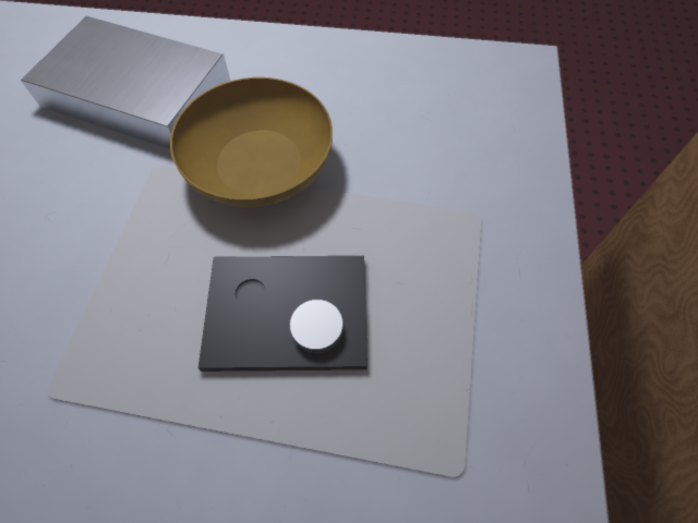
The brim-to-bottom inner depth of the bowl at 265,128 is 0.041 m.
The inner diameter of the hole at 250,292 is 0.027 m.
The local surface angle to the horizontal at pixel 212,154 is 30 degrees.
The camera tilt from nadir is 28 degrees.
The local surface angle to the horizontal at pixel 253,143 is 0 degrees.
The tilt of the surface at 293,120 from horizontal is 38 degrees.
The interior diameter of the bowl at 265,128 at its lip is 0.153 m.
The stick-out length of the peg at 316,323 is 0.012 m.
